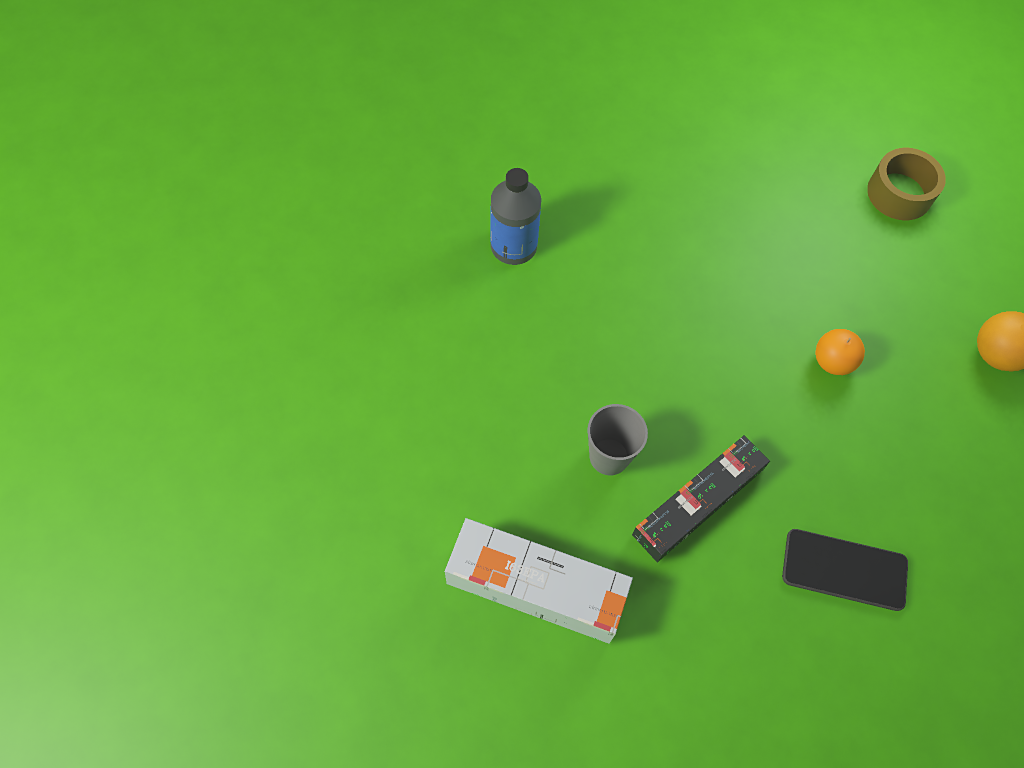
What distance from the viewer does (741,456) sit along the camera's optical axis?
1208 mm

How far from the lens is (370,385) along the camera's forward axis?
127.9 cm

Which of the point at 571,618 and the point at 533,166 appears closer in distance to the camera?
the point at 571,618

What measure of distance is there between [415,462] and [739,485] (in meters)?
0.42

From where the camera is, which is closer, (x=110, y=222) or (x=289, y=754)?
(x=289, y=754)

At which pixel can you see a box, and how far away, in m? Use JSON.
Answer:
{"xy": [538, 580], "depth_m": 1.105}

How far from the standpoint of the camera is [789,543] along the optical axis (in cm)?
119.1

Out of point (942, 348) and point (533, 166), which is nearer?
point (942, 348)

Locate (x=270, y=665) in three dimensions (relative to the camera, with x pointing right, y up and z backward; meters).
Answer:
(-0.287, -0.334, -1.120)

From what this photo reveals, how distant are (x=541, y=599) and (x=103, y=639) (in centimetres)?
52.7

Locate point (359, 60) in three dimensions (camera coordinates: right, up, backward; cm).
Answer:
(-24.6, 52.3, -152.3)

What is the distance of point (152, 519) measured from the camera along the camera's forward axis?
119.2 centimetres

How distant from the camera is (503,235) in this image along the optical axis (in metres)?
1.30

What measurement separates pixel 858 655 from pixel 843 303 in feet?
1.62

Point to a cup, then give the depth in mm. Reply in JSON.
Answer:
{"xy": [615, 438], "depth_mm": 1245}

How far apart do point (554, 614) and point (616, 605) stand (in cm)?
7.3

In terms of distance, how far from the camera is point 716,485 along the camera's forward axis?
119.1cm

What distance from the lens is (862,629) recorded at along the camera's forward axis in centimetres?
115.5

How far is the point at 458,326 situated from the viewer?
1.32 meters
